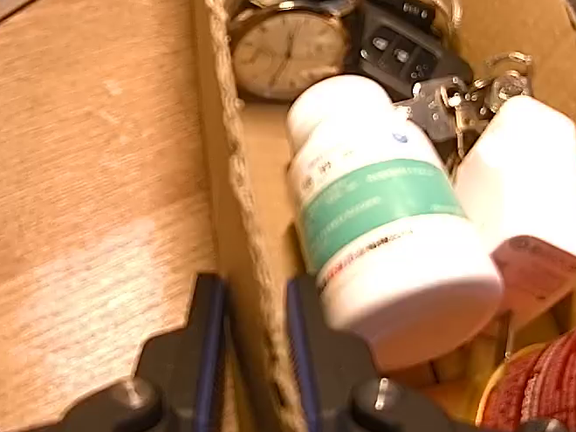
[request] camera fixed. does the green label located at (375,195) move left or right to get centred horizontally?
[reply] left
[request] Up or down in the image: which way must the white pill bottle move to reach the green label?
[reply] up
[request] From what you can see, is the white pill bottle too wide to fit between fingers opened to 9 centimetres? Write 1 for yes and 0 for no.
[reply] 0
